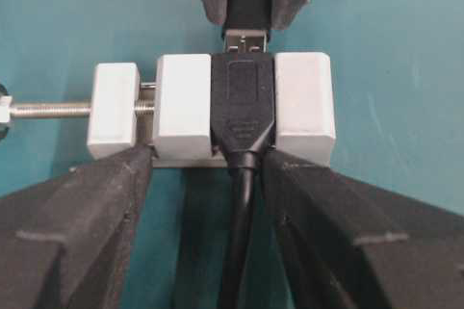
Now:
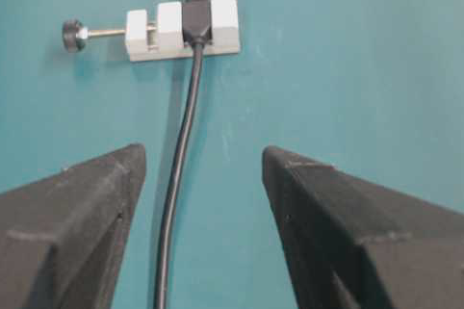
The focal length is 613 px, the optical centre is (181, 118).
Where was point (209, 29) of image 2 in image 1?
[270, 132]
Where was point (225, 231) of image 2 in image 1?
out of view
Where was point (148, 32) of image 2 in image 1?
[139, 116]
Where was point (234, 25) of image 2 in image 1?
[325, 130]
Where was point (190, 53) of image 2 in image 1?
[222, 164]
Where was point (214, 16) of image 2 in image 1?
[281, 101]
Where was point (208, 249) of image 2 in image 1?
out of view
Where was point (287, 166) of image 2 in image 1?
on the gripper
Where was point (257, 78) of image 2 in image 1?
hidden
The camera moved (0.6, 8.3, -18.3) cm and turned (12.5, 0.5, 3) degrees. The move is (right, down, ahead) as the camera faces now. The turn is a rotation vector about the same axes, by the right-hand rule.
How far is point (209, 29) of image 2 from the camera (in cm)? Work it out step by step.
Same point in image 1: (270, 132)
Lens distortion: small
Corrected for the turn = (270, 132) rotated by (-12.5, -0.5, -3) degrees = (271, 264)
Parallax in y = 264 - 29 = 235 px
Pixels from centre = 264 - 118 = 146 px
Depth = (focal length * move down - pixels from centre * move ahead) / parallax = (613 * 8.3 - 146 * (-18.3)) / 235 = (5087.9 - (-2671.8)) / 235 = 7759.7 / 235 = 33.0 cm
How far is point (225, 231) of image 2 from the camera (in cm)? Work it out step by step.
Same point in image 1: out of view, so can't triangulate
Depth ~ 27.6 cm
